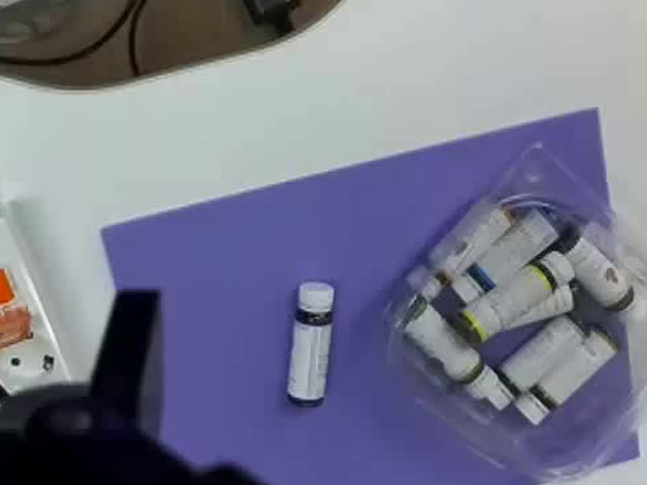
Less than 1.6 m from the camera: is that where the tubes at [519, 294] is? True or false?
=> true
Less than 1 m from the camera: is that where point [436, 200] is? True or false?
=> true
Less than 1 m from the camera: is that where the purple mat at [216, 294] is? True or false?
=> true
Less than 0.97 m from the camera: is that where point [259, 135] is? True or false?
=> true
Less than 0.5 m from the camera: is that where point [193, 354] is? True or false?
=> false
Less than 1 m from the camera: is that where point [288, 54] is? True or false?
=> true
